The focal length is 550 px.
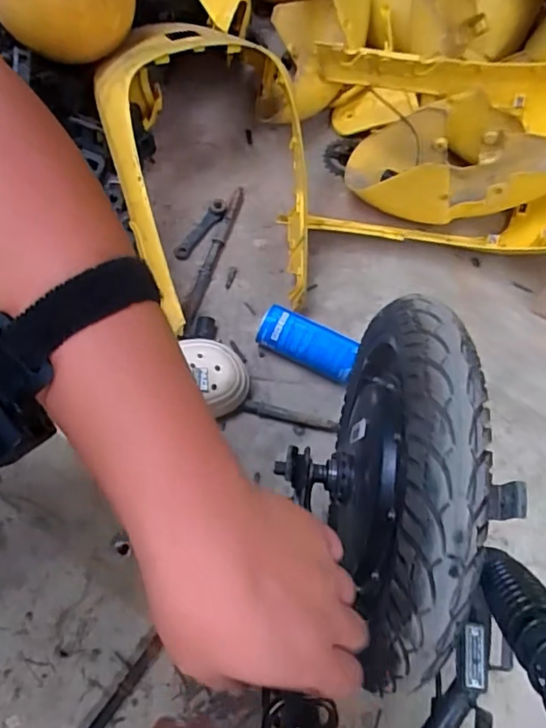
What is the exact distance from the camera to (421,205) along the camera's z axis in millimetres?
892

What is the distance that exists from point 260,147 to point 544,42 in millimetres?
521

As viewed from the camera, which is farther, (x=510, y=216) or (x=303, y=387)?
(x=510, y=216)

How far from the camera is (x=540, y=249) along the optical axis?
871 mm

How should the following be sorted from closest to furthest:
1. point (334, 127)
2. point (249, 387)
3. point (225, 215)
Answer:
point (249, 387) < point (225, 215) < point (334, 127)

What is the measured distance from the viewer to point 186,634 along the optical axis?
236 millimetres

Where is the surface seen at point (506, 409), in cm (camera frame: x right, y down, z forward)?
(34.7, 6.8, 84.2)

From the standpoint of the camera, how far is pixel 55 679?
651 mm

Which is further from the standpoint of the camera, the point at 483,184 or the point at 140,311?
the point at 483,184

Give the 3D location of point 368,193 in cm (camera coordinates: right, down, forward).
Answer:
(14.7, -26.6, 87.9)

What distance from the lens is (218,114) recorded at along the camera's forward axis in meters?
0.995

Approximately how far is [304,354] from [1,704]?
595 millimetres

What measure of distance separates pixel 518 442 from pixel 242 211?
0.559 meters

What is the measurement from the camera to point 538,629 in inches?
16.45

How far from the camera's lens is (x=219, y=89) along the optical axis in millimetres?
1015

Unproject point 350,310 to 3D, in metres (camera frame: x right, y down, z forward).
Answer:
(0.120, -0.084, 0.883)

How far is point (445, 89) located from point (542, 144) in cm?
17.9

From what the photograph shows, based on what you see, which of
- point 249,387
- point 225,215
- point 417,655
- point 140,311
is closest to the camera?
point 140,311

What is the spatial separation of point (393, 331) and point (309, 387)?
0.296m

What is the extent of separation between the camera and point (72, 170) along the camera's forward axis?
0.238 m

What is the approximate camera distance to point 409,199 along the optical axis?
2.890ft

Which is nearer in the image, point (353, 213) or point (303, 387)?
point (303, 387)

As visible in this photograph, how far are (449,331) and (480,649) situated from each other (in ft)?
0.989
